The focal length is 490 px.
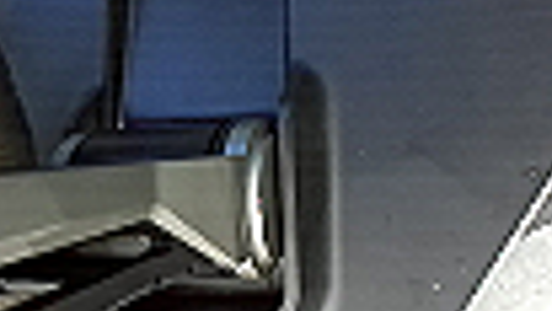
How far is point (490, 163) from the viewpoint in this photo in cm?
37.1

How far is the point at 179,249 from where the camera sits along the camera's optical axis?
28.7 cm

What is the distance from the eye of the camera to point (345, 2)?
0.400 metres

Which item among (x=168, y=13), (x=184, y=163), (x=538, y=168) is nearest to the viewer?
(x=184, y=163)

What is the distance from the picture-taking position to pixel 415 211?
0.379 m

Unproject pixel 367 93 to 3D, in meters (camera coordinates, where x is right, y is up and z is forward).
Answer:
(0.073, 0.049, 0.392)

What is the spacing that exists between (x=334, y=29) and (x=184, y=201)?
0.670ft

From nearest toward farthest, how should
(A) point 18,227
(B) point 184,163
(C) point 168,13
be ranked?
(A) point 18,227
(B) point 184,163
(C) point 168,13

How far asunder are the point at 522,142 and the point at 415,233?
10.4 cm

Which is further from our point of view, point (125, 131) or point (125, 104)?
point (125, 104)

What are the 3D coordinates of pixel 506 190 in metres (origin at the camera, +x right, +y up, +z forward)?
(0.173, -0.026, 0.367)

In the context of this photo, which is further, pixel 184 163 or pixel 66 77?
pixel 66 77

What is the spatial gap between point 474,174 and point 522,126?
50mm

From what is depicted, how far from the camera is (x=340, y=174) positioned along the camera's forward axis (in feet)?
1.281

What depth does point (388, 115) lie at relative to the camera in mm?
388

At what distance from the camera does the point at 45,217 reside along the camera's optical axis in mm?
188

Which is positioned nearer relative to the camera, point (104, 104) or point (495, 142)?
point (495, 142)

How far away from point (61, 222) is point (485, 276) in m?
0.304

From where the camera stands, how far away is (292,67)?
405 millimetres

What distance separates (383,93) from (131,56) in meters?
0.244

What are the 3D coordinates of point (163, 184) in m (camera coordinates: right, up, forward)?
(-0.061, -0.016, 0.261)

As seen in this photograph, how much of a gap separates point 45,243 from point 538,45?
0.358 metres

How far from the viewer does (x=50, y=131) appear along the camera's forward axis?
487 mm
